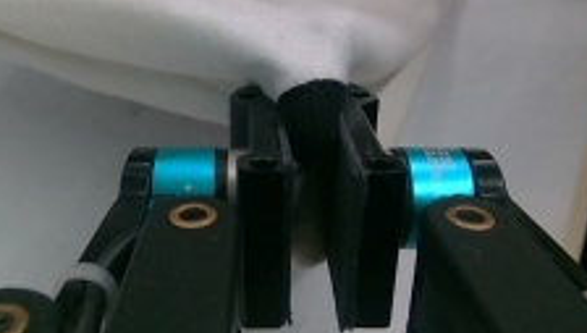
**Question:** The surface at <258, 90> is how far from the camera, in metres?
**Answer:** 0.11 metres

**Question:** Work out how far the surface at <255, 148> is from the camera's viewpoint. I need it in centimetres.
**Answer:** 9 centimetres

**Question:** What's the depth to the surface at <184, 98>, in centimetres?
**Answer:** 14 centimetres

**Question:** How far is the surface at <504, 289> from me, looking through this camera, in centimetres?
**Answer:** 6 centimetres

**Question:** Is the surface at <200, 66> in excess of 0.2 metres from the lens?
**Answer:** no

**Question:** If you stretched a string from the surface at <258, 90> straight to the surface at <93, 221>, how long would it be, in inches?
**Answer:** 3 inches

